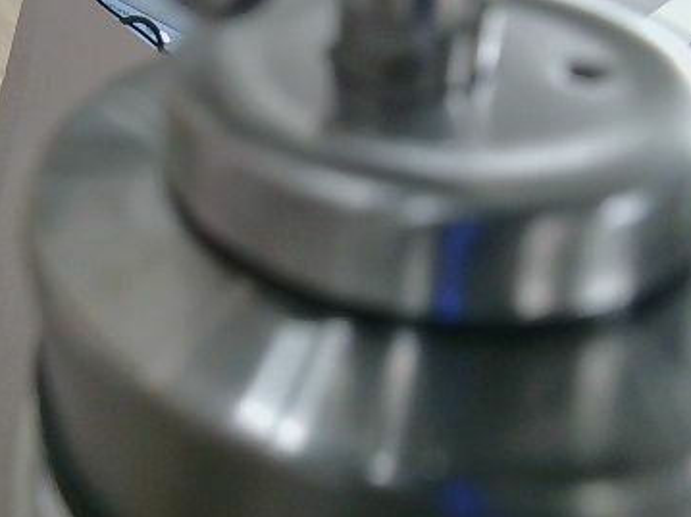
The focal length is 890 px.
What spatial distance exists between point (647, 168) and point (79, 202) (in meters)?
0.102

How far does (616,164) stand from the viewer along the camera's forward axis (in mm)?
159

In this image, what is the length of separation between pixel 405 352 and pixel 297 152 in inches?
1.48

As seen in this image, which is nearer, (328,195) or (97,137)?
(328,195)

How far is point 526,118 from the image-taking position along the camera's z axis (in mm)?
162

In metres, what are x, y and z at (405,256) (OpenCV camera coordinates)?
(0.009, 0.000, 0.144)

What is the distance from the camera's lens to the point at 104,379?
5.42 inches

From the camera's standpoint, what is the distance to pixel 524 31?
18.1 cm

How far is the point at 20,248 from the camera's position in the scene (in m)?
0.375

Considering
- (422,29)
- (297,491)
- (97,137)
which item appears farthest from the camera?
(97,137)

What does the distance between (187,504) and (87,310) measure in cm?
3.6

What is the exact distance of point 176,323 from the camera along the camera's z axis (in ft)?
0.462

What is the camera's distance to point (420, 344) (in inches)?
5.59

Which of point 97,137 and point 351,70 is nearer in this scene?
point 351,70

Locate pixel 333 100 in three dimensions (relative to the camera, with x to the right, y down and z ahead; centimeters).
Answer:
(-0.2, -2.8, 15.8)

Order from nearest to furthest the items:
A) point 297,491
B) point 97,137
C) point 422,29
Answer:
point 297,491, point 422,29, point 97,137

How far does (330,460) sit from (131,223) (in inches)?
2.30

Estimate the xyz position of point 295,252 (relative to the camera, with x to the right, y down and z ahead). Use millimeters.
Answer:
(-8, -1, 144)

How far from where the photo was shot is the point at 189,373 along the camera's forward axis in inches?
5.27

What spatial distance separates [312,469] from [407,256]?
0.038 metres

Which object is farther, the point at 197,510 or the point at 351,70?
the point at 351,70

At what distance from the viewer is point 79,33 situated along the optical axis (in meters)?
0.528

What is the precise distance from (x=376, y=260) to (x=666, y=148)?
0.061 m
